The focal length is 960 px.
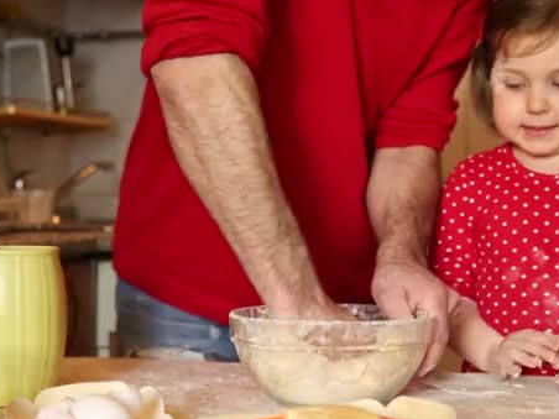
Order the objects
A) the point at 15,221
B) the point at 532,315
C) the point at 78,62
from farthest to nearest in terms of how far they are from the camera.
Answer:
the point at 78,62
the point at 15,221
the point at 532,315

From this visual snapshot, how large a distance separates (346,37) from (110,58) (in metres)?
1.97

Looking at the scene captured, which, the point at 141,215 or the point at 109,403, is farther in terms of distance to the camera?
the point at 141,215

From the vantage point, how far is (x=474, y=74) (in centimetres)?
141

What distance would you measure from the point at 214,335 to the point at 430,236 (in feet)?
1.09

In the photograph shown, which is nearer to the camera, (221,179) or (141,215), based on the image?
(221,179)

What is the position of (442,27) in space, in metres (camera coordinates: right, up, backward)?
(0.23, 0.26, -1.37)

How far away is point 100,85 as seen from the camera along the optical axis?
10.3ft

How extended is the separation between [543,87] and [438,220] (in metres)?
0.24

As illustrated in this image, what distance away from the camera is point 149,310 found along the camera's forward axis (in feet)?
4.52

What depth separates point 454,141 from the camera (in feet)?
7.59

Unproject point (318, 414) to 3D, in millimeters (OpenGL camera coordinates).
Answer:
(27, -143, -667)

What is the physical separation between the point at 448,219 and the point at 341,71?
0.27m

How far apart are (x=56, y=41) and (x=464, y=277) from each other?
79.7 inches

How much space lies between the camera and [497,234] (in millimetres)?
1320

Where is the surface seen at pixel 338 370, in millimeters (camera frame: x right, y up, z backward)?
(50, -136, -813)

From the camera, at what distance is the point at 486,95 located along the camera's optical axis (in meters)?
1.39

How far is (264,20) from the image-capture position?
1.07m

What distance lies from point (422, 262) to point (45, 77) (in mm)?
1978

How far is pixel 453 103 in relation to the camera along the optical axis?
4.64 feet

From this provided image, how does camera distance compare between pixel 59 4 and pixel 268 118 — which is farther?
pixel 59 4

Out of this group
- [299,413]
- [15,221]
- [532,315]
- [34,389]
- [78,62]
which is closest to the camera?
[299,413]

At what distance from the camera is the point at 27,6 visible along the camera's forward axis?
3.02 m
